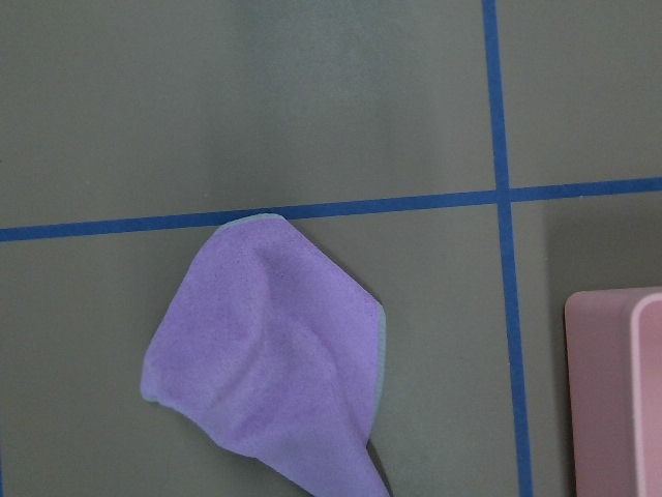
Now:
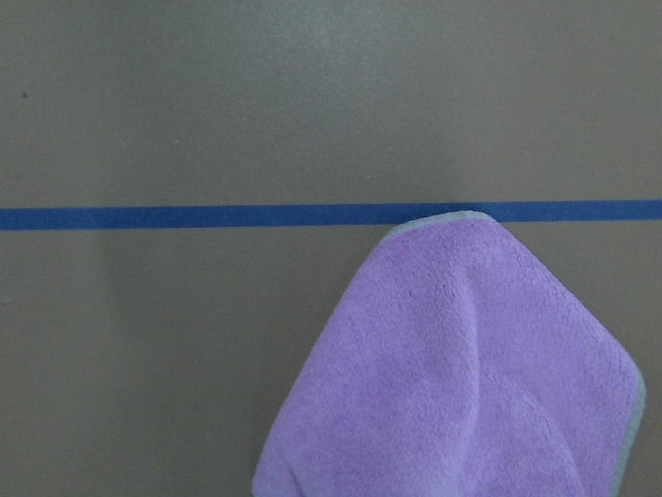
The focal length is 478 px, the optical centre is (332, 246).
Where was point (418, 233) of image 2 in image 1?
[229, 230]
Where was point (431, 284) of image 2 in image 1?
[231, 260]
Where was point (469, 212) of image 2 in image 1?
[264, 214]
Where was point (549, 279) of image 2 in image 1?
[314, 254]
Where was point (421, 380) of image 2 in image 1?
[223, 318]
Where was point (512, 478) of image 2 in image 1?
[289, 379]
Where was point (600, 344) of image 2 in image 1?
[351, 294]
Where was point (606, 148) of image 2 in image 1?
[362, 166]
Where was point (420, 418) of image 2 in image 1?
[219, 340]
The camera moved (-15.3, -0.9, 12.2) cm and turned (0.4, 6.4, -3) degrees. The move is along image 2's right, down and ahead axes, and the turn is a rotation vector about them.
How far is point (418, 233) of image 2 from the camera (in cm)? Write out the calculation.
Match in image 1: (229, 230)
Lens distortion: small
Without the rotation = (229, 230) rotated by (-0.4, -6.4, 3) degrees = (172, 226)
Parallax in x = 172 - 418 = -246 px
Pixels from centre = 172 - 332 = -160 px
Depth = (focal length × move right - pixels from centre × move ahead) / parallax = (478 × (-15.3) - (-160) × 12.2) / (-246) = (-7313.4 - (-1952)) / (-246) = -5361.4 / (-246) = 21.8 cm
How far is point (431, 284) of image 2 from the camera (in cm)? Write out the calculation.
Match in image 1: (231, 260)
Lens distortion: small
Without the rotation = (231, 260) rotated by (-0.4, -6.4, 3) degrees = (173, 257)
Parallax in x = 173 - 431 = -258 px
Pixels from centre = 173 - 332 = -159 px
Depth = (focal length × move right - pixels from centre × move ahead) / parallax = (478 × (-15.3) - (-159) × 12.2) / (-258) = (-7313.4 - (-1939.8)) / (-258) = -5373.6 / (-258) = 20.8 cm
